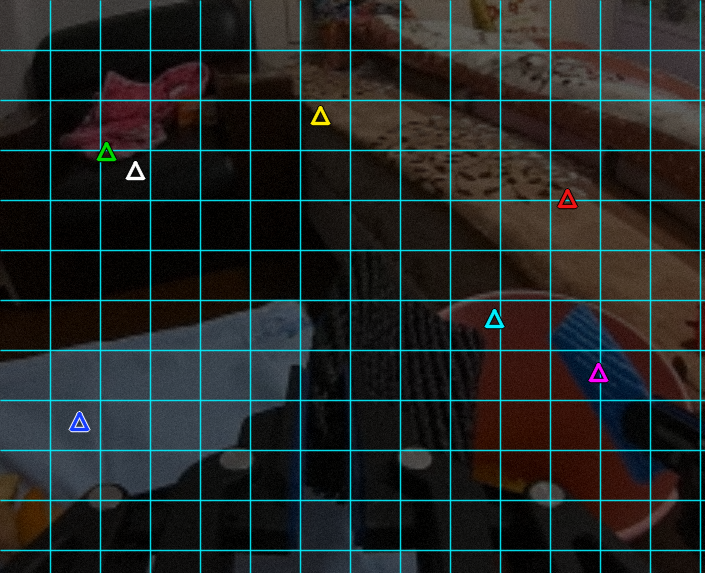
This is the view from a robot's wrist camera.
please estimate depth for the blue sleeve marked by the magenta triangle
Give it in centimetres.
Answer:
approximately 16.3 cm
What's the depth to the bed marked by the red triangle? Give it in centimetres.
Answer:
approximately 52.5 cm
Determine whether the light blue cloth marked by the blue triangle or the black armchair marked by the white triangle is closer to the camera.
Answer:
the light blue cloth
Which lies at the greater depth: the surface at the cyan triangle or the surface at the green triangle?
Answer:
the surface at the green triangle
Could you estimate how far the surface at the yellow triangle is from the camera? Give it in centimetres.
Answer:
approximately 94.2 cm
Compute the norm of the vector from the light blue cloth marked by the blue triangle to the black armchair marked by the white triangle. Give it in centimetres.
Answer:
approximately 90.9 cm
